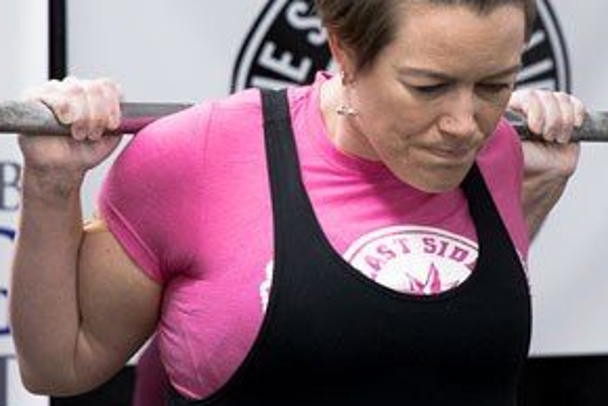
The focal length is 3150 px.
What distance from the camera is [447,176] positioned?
308 centimetres

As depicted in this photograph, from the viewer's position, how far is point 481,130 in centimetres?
302

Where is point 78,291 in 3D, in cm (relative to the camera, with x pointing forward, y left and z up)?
(316, 23, -9)

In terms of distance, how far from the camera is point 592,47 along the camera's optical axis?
209 inches

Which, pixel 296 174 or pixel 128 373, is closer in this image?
pixel 296 174

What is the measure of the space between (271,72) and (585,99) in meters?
0.57

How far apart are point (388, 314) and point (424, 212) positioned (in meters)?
0.17

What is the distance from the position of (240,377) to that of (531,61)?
2.32 m

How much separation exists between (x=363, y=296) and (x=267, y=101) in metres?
0.29

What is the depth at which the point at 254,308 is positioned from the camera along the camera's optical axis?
302 cm

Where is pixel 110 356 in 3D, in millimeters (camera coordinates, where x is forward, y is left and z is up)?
(3223, 198, -157)

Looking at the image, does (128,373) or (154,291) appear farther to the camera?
(128,373)

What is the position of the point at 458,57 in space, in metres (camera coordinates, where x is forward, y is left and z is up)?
(2.95, -0.14, 0.14)

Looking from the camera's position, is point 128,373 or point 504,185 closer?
point 504,185

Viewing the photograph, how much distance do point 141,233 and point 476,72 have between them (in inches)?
15.5

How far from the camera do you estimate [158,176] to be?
10.2ft

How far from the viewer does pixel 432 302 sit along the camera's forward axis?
3.06 metres

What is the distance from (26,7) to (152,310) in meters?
1.82

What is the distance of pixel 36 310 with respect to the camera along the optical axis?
10.2ft

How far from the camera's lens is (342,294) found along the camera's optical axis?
302 cm

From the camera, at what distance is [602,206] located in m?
5.35
